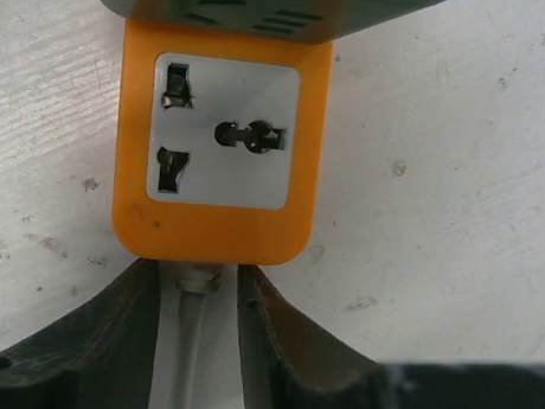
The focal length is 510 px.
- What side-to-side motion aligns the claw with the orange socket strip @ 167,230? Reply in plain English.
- Roughly 0.6cm to the left.
